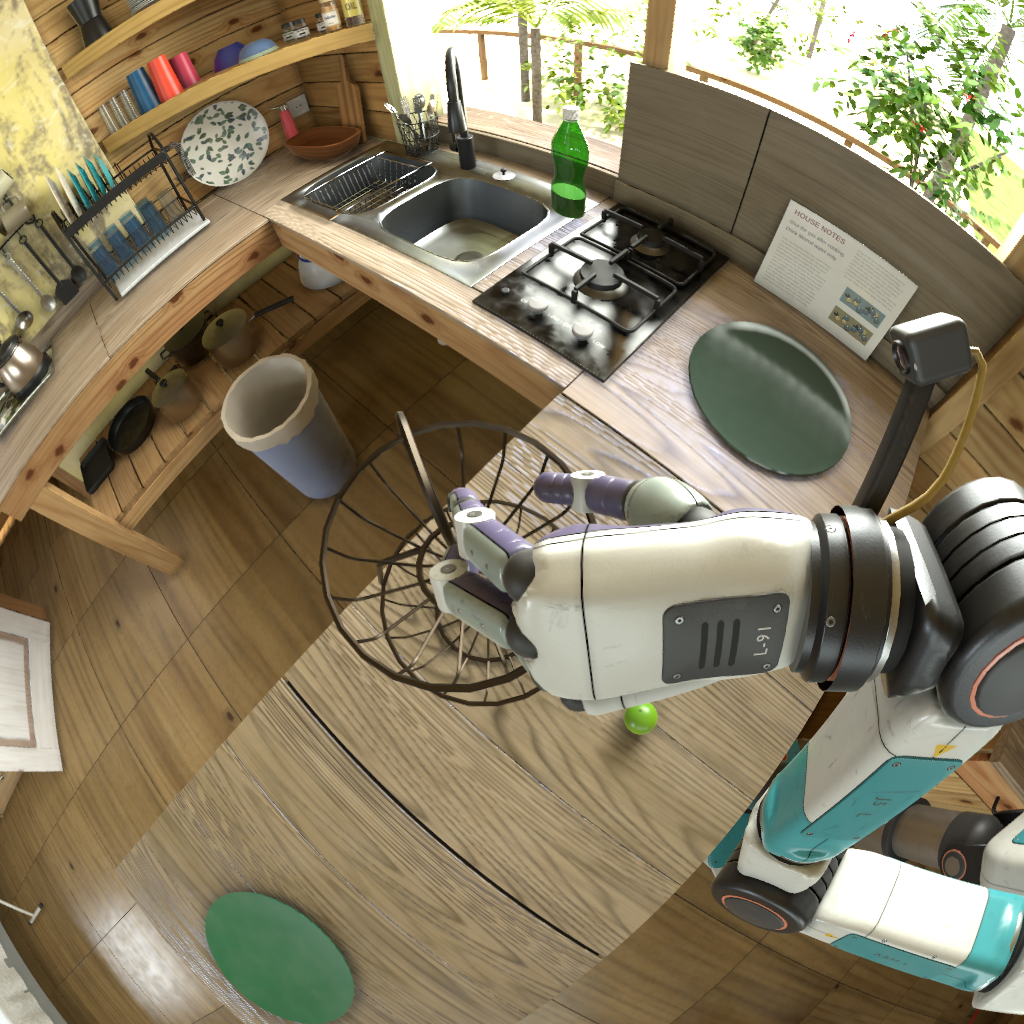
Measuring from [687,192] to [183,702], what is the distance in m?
2.294

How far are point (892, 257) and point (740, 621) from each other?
3.045 ft

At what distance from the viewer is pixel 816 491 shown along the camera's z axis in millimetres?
639

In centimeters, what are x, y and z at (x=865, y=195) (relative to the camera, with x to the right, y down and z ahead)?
(63.3, -56.7, 51.1)

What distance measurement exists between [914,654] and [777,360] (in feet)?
2.645

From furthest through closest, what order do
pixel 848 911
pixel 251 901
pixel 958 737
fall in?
pixel 251 901
pixel 848 911
pixel 958 737

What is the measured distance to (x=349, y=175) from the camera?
1.129 m

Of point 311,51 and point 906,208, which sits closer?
point 906,208

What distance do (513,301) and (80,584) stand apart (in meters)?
2.425

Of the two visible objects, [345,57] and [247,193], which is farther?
[247,193]

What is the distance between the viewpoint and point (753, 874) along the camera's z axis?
0.232 meters

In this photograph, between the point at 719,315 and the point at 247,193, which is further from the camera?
the point at 247,193

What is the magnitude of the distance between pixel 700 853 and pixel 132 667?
2127mm

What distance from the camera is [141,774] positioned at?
1257 millimetres

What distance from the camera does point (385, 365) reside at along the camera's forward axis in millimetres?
1889

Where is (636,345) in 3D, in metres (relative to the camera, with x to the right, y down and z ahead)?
(0.216, -0.289, 0.744)

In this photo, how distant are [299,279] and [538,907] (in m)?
2.052

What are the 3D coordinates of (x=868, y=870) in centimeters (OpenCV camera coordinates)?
(28.0, 28.1, 20.4)

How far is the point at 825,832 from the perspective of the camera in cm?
16.9

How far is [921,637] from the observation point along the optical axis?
9.4 centimetres

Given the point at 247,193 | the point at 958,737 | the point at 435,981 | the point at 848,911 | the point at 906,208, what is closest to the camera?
the point at 958,737

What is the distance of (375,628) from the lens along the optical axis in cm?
59.7

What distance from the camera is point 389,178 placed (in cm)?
119.0
